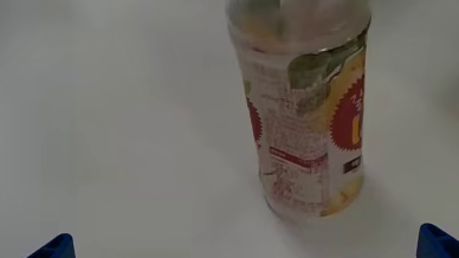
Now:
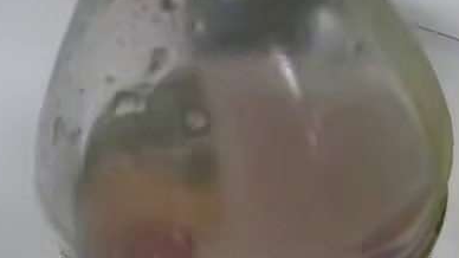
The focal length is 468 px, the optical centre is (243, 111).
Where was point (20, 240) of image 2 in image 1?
[149, 87]
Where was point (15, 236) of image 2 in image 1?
[145, 84]
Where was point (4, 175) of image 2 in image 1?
[132, 49]
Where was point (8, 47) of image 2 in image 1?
out of view
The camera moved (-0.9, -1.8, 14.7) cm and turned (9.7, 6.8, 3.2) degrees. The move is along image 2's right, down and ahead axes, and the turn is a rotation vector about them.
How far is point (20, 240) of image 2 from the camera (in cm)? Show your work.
In image 1: (149, 87)
Lens distortion: small
With the camera's turn undone = (149, 87) rotated by (-9.7, -6.8, -3.2) degrees = (90, 174)
Disparity in x = 90 - 20 = 70 px
Pixels from centre = 90 - 243 = -153 px
Depth = (focal length × move right - pixels from centre × move ahead) / disparity = (468 × (-0.9) - (-153) × 14.7) / 70 = (-421.2 - (-2249.1)) / 70 = 1827.9 / 70 = 26.1 cm
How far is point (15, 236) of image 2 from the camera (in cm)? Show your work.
In image 1: (145, 84)
Lens distortion: small
With the camera's turn undone = (145, 84) rotated by (-9.7, -6.8, -3.2) degrees = (85, 171)
Disparity in x = 85 - 15 = 70 px
Pixels from centre = 85 - 243 = -158 px
Depth = (focal length × move right - pixels from centre × move ahead) / disparity = (468 × (-0.9) - (-158) × 14.7) / 70 = (-421.2 - (-2322.6)) / 70 = 1901.4 / 70 = 27.2 cm
